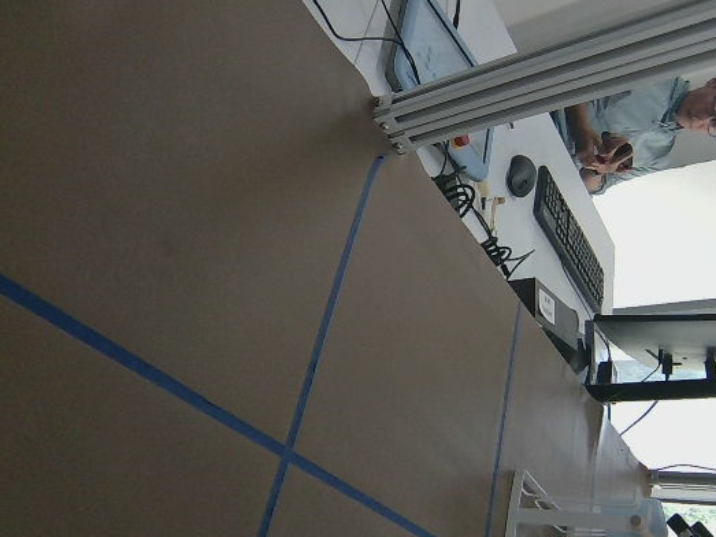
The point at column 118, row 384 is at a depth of 42.3 cm.
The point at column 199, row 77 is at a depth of 51.7 cm.
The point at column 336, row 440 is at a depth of 59.2 cm.
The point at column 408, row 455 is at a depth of 68.4 cm.
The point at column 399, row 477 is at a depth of 66.5 cm.
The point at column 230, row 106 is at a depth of 54.1 cm.
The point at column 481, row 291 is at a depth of 88.0 cm.
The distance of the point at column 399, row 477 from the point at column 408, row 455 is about 2.9 cm.
